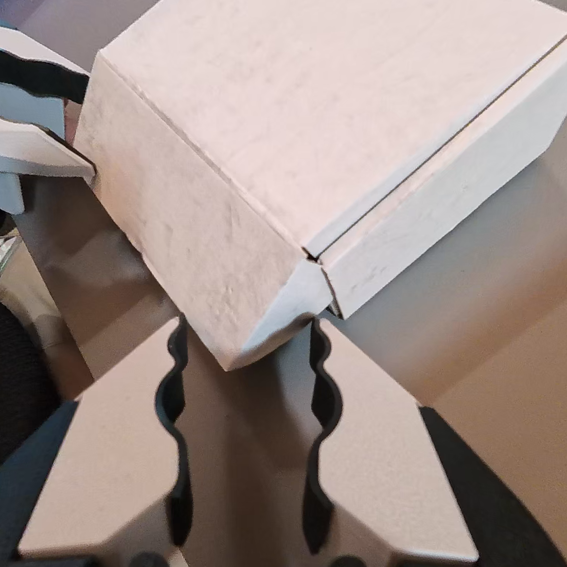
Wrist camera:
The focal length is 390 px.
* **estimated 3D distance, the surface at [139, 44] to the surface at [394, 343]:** 16.4 centimetres
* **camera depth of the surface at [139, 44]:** 18.2 centimetres
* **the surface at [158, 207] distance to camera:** 16.3 centimetres
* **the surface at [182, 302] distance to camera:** 15.2 centimetres
